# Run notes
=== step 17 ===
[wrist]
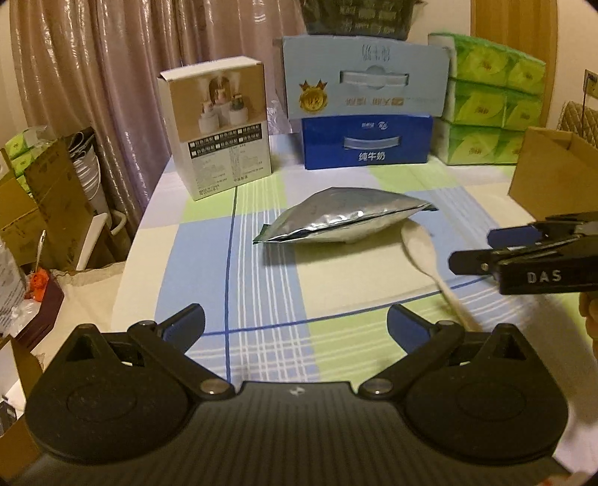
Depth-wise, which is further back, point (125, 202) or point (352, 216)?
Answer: point (125, 202)
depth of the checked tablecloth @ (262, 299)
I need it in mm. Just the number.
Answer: 258
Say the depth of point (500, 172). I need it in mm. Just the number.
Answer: 435
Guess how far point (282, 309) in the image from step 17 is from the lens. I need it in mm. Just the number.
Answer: 249
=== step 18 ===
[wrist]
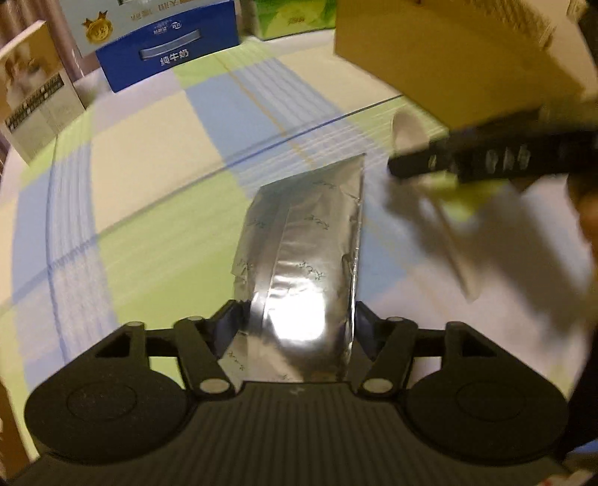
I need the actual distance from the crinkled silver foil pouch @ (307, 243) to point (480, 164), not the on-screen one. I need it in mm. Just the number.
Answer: 90
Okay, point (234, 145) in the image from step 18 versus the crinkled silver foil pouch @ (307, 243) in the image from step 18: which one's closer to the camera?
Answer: crinkled silver foil pouch @ (307, 243) in the image from step 18
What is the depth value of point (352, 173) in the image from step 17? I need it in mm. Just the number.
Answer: 433
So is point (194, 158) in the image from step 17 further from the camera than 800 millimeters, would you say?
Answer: nope
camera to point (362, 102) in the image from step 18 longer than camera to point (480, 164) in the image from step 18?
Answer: yep
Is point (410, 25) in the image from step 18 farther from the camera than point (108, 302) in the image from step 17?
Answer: nope
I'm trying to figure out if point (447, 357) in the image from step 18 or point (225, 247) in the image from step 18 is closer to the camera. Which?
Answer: point (447, 357) in the image from step 18
